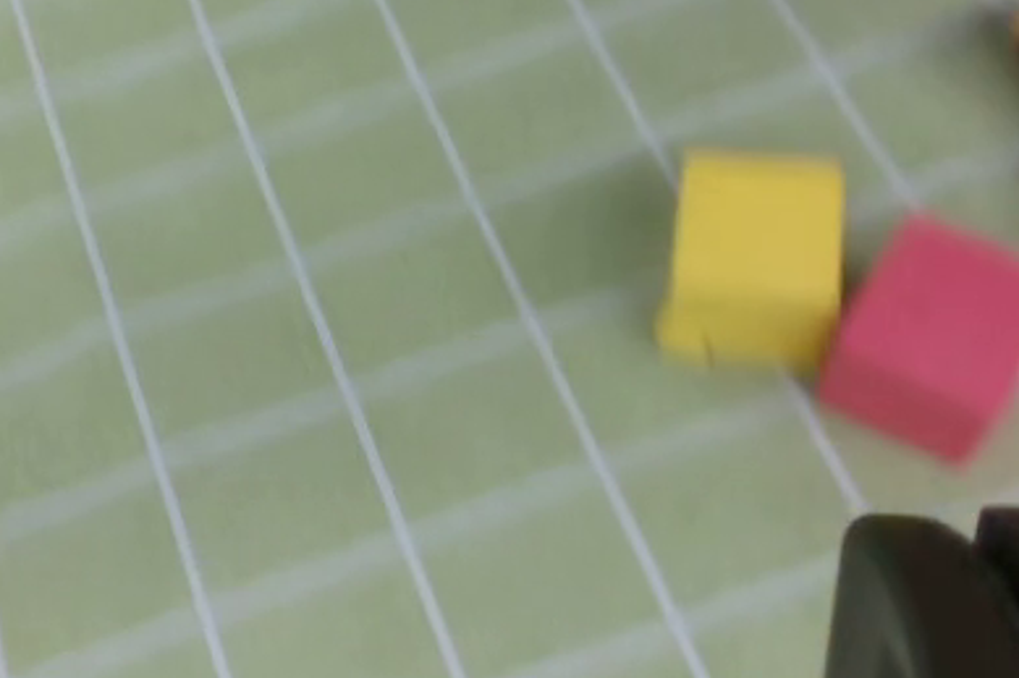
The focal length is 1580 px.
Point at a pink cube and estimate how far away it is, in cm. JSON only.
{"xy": [939, 336], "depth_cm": 34.9}
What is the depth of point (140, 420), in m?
0.406
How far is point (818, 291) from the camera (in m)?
0.360
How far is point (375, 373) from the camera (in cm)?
40.4
